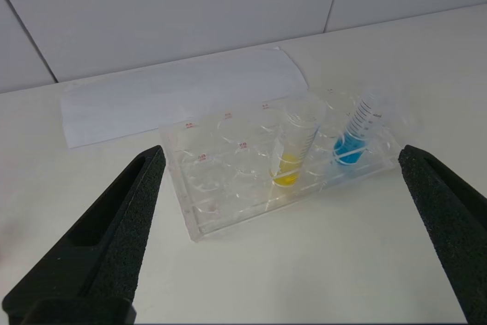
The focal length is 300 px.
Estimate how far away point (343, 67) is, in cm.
44.9
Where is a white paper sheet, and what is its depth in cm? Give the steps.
Location: (119, 107)
Endpoints: (63, 119), (294, 63)
Apparent span = sqrt((294 - 63)^2 + (119 - 63)^2) = 238 px
Real span ≈ 30.9 cm
Distance = focal length * real span / apparent span = 300 * 30.9 / 238 = 38.9 cm
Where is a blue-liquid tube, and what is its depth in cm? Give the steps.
Location: (365, 117)
Endpoints: (348, 122), (372, 133)
Apparent span = sqrt((372 - 348)^2 + (133 - 122)^2) = 26 px
Real span ≈ 2.4 cm
Distance = focal length * real span / apparent span = 300 * 2.4 / 26 = 27.7 cm
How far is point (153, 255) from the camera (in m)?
0.272
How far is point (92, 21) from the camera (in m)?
0.342
